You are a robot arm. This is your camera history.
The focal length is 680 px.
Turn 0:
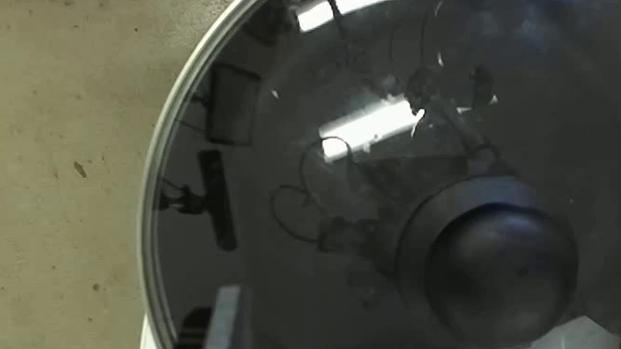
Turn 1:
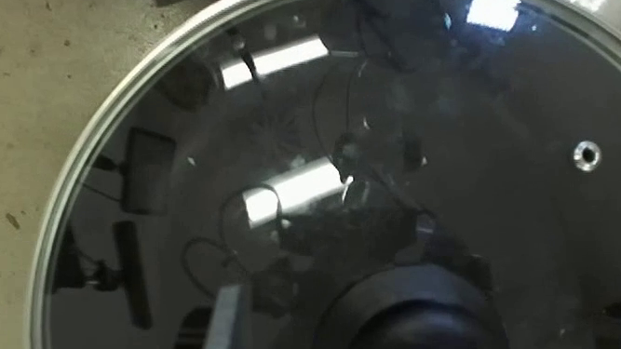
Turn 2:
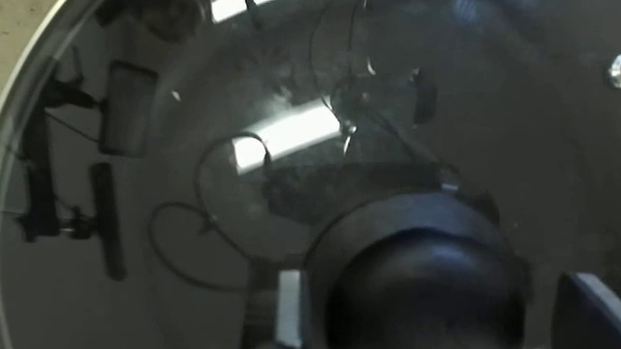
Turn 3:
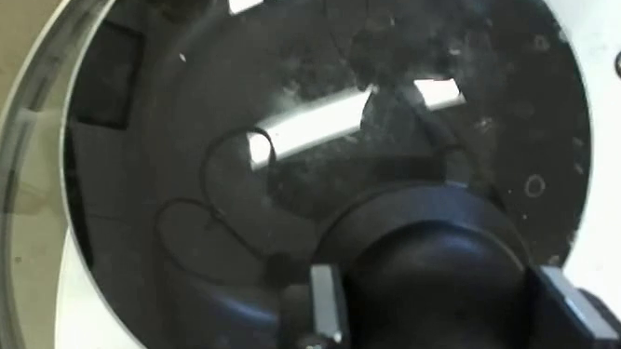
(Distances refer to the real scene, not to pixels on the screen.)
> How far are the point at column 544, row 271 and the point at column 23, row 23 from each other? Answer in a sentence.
The distance separating the point at column 544, row 271 and the point at column 23, row 23 is roughly 111.4 cm.
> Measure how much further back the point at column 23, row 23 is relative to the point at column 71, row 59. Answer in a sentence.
Measured from the camera, the point at column 23, row 23 sits behind the point at column 71, row 59 by 91.1 cm.
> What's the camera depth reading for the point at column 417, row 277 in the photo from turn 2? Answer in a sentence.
The point at column 417, row 277 in the photo from turn 2 lies at roughly 14.8 cm from the camera.
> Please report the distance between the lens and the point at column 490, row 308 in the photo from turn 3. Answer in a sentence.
From where the picture was taken, the point at column 490, row 308 in the photo from turn 3 is about 14.7 cm away.
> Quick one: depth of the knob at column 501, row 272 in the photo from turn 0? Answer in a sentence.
The knob at column 501, row 272 in the photo from turn 0 is at a depth of 19.8 cm.
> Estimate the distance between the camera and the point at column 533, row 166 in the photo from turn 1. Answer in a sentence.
The camera sees the point at column 533, row 166 in the photo from turn 1 at a depth of 21.7 cm.
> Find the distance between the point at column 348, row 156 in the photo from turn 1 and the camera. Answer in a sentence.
In camera coordinates, the point at column 348, row 156 in the photo from turn 1 has a depth of 21.6 cm.
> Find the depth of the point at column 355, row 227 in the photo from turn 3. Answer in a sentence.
The point at column 355, row 227 in the photo from turn 3 lies at roughly 15.8 cm from the camera.
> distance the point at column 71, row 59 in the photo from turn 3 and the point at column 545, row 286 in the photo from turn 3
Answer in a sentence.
The estimated distance from the point at column 545, row 286 in the photo from turn 3 to the point at column 71, row 59 in the photo from turn 3 is 14.6 cm.
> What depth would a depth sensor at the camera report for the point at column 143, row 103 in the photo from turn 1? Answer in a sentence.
The range from the camera to the point at column 143, row 103 in the photo from turn 1 is 22.3 cm.
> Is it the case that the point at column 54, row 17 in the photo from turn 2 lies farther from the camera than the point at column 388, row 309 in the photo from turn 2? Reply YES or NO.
YES.
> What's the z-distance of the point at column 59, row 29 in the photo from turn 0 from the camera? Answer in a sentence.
The camera's distance to the point at column 59, row 29 in the photo from turn 0 comes out to 110.7 cm.
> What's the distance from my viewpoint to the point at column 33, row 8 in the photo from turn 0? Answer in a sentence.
Seen from the camera, the point at column 33, row 8 in the photo from turn 0 lies at a depth of 110.7 cm.
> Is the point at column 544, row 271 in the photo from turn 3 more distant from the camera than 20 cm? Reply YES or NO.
NO.
